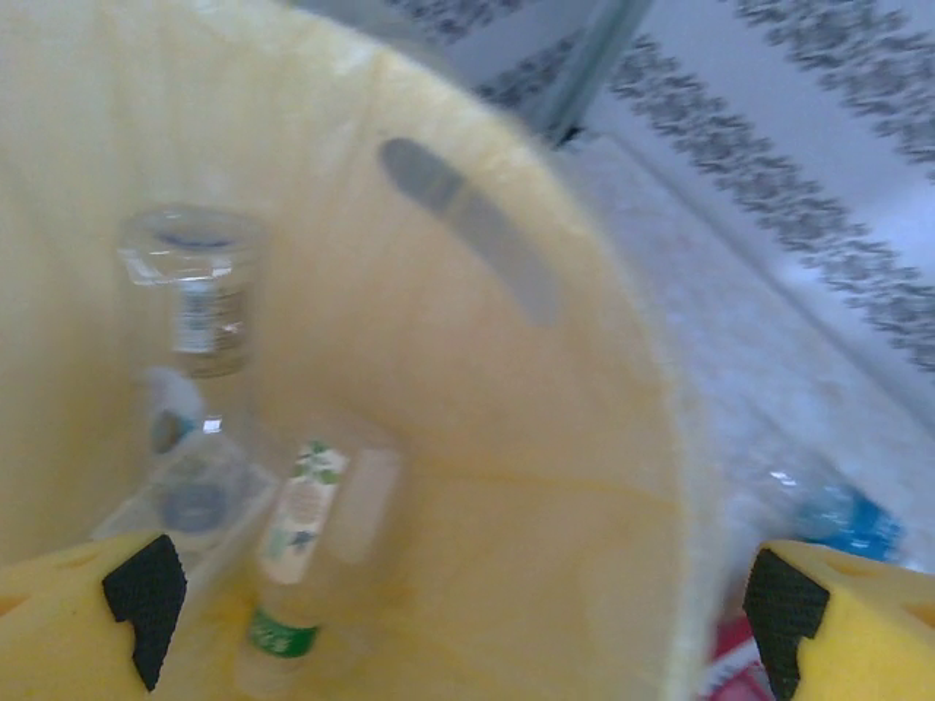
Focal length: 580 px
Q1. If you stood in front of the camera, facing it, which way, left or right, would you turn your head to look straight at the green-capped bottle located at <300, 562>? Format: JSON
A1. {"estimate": "right"}

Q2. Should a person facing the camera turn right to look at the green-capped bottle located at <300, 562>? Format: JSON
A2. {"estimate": "yes"}

